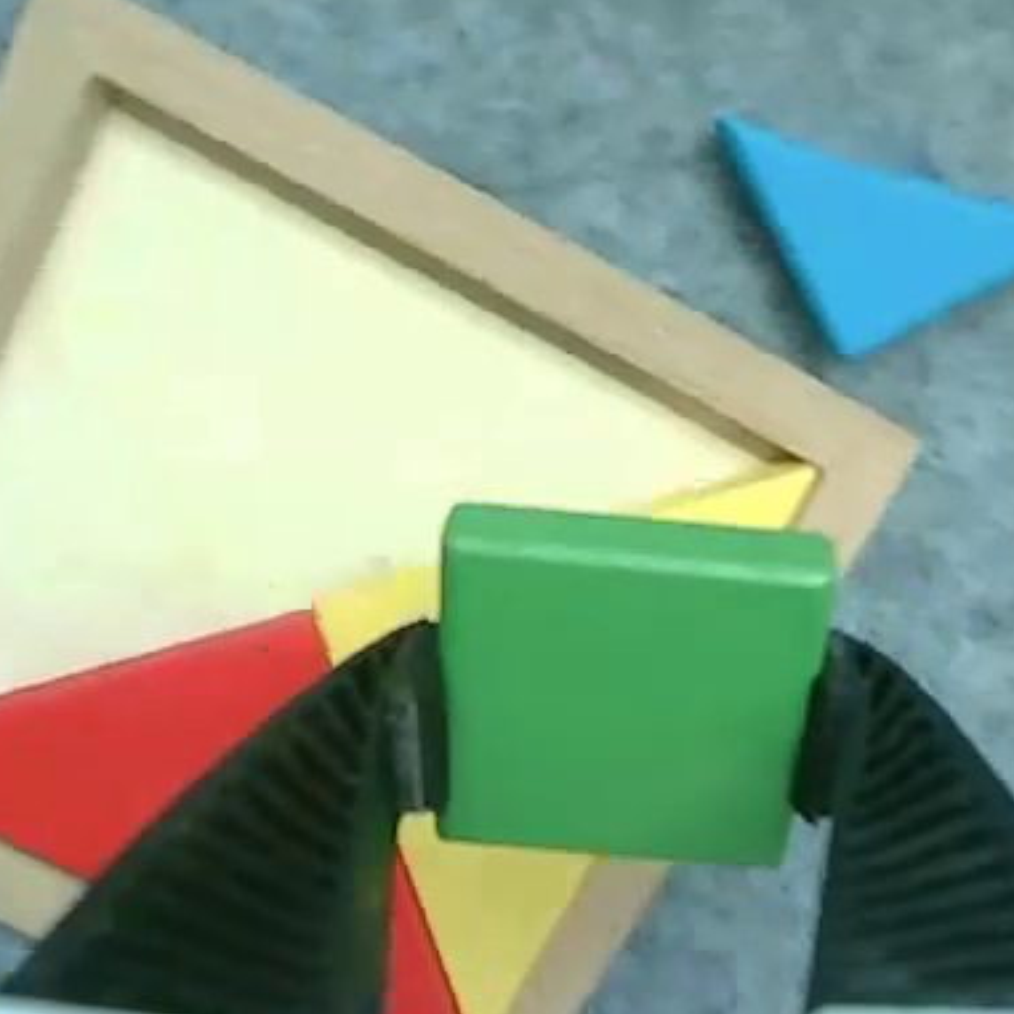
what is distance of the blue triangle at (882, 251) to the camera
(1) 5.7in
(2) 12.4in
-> (1)
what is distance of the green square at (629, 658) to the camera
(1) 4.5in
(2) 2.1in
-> (1)
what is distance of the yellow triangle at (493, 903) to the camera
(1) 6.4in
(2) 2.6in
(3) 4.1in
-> (1)
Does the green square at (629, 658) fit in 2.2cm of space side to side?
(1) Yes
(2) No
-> (2)
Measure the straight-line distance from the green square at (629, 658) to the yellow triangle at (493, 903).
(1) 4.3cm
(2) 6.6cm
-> (2)
